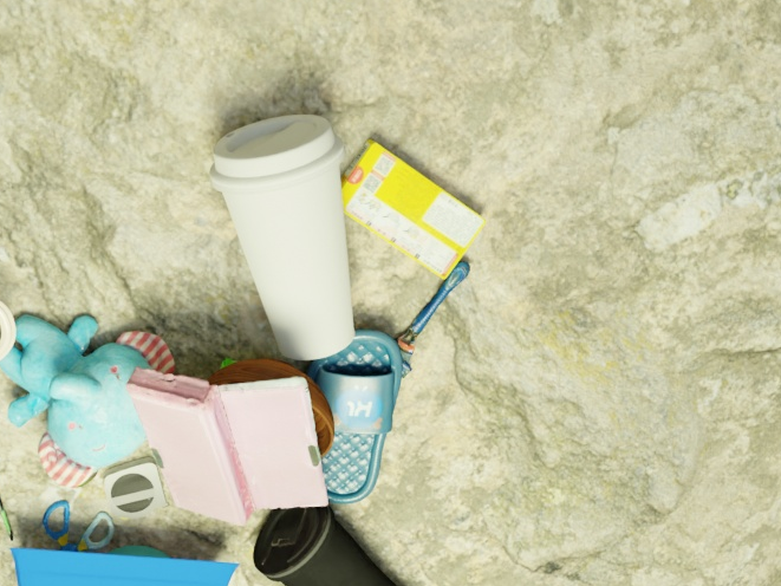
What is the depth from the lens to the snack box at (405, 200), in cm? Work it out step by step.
Edges: (350, 170), (466, 250)
True span across the view ≈ 14.6 cm
Span in pixels = √((466 − 350)² + (250 − 170)²) = 141 px
Focal length ≈ 1080 px
Depth = focal length × true span ÷ span in pixels = 1080 × 14.6 ÷ 141 = 111.8 cm
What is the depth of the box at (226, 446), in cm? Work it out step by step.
Edges: (134, 371), (327, 504)
True span across the view ≈ 23.7 cm
Span in pixels = √((327 − 134)² + (504 − 371)²) = 234 px
Depth = focal length × true span ÷ span in pixels = 1080 × 23.7 ÷ 234 = 109.4 cm
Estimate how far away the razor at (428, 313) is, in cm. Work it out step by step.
Edges: (468, 260), (403, 368)
True span across the view ≈ 13.6 cm
Span in pixels = √((468 − 403)² + (368 − 260)²) = 126 px
Depth = focal length × true span ÷ span in pixels = 1080 × 13.6 ÷ 126 = 116.6 cm
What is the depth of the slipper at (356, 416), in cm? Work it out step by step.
Edges: (351, 341), (373, 488)
True span across the view ≈ 16.2 cm
Span in pixels = √((373 − 351)² + (488 − 341)²) = 149 px
Depth = focal length × true span ÷ span in pixels = 1080 × 16.2 ÷ 149 = 117.4 cm
